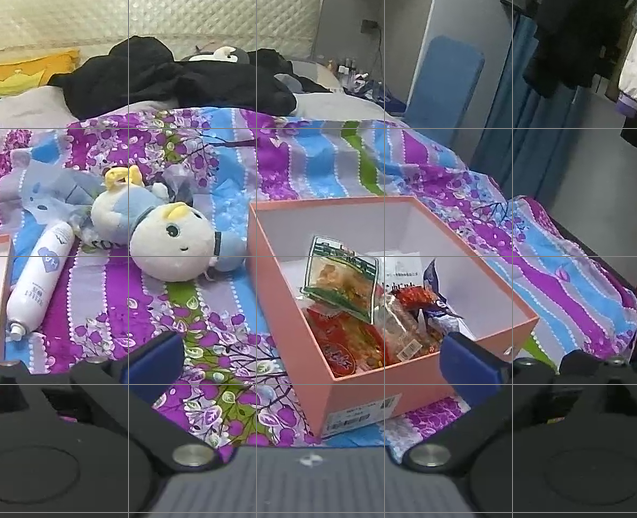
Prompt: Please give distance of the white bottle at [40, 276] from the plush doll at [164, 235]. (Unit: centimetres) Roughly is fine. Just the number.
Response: 20

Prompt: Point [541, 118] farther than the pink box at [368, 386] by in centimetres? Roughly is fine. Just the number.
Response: 170

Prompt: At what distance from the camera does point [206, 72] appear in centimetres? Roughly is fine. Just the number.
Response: 114

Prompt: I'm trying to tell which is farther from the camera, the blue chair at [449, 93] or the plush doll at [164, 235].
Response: blue chair

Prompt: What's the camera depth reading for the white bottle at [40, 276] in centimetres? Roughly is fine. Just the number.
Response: 48

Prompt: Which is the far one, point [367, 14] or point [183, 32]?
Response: point [367, 14]

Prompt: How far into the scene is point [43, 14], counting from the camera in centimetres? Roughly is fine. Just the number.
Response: 131

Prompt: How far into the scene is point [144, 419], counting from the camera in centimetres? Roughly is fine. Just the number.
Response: 7

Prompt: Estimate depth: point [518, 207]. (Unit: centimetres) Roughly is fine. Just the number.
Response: 95

